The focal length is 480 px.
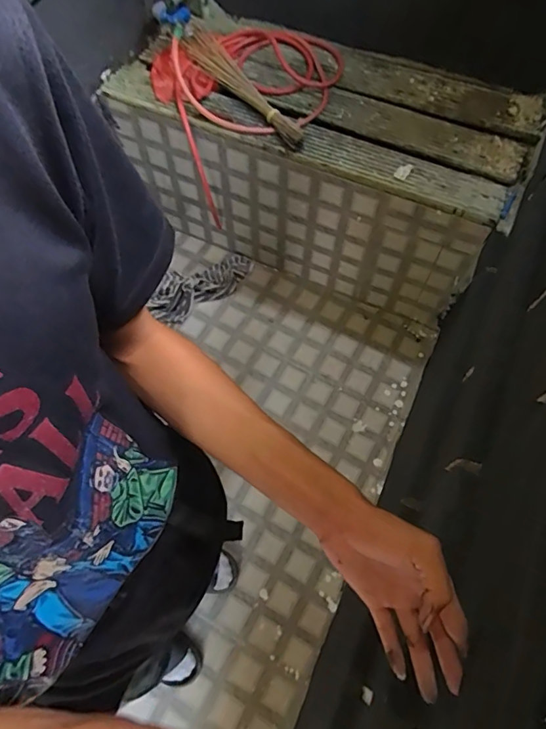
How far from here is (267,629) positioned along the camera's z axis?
1.327 metres

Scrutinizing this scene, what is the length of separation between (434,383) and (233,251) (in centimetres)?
96.0

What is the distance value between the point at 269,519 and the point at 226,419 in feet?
3.569

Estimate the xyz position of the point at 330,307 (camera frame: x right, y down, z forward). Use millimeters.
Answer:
(208, -205, 1740)

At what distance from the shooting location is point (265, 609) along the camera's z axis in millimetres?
1347

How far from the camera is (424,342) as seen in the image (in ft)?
5.480

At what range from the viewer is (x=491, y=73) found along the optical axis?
4.280 ft

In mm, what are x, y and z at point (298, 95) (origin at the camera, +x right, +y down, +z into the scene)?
(75, -775, 1386)

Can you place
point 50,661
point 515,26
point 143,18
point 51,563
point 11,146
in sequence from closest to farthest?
point 11,146, point 51,563, point 50,661, point 515,26, point 143,18

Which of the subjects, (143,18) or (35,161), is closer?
(35,161)

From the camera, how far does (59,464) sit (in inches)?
10.05

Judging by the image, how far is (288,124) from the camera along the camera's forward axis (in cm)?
127.7

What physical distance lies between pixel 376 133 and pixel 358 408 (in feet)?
2.700

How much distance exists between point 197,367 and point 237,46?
141.3 centimetres

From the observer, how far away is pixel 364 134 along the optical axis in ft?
4.446

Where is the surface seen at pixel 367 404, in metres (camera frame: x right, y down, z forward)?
(0.307, 0.130, 1.570)

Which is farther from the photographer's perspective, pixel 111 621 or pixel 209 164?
pixel 209 164

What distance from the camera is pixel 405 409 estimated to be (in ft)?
5.154

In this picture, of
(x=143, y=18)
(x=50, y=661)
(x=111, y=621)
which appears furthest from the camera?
(x=143, y=18)

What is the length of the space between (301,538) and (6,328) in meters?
1.326

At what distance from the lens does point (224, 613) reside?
1338 mm

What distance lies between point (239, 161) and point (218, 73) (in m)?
0.264

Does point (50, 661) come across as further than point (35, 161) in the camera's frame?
Yes
